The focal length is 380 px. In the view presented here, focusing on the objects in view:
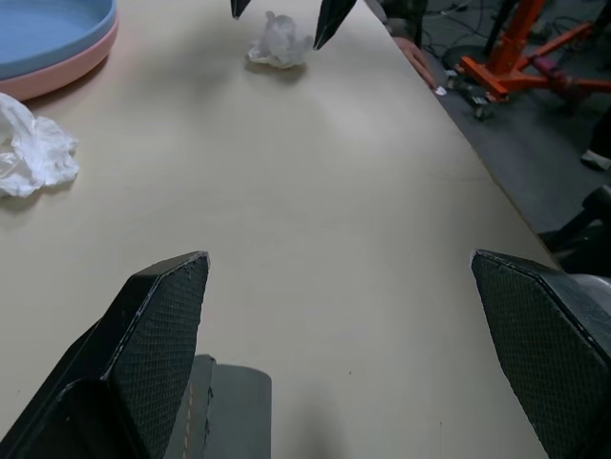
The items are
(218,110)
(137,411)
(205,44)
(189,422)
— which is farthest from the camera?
(205,44)

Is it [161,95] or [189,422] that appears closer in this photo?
[189,422]

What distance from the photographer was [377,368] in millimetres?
147

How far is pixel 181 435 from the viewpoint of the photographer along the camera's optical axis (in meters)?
0.097

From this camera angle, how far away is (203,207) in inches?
7.81

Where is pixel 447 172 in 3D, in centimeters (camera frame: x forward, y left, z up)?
(22.9, -8.6, 3.7)

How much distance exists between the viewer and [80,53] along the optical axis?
0.840 ft

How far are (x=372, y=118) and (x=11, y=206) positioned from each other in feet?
0.730

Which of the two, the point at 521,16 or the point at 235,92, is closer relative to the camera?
the point at 235,92

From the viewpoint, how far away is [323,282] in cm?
17.2

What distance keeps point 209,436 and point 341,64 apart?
0.294 meters

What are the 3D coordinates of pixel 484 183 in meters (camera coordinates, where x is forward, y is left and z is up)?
(0.224, -0.107, 0.030)

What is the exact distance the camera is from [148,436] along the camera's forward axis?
0.212 ft

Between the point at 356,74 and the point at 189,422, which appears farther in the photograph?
the point at 356,74

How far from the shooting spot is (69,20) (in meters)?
0.320

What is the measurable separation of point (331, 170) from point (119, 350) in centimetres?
17.9

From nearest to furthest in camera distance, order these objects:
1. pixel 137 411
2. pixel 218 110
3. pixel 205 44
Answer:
pixel 137 411 → pixel 218 110 → pixel 205 44

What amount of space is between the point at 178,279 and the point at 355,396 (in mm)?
91

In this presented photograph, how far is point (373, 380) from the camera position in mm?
144

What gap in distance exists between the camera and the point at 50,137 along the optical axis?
8.33 inches

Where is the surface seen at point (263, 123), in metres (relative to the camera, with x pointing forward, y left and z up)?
(0.251, 0.028, 0.073)

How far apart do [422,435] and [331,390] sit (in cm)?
3.5

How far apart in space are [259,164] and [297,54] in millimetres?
129
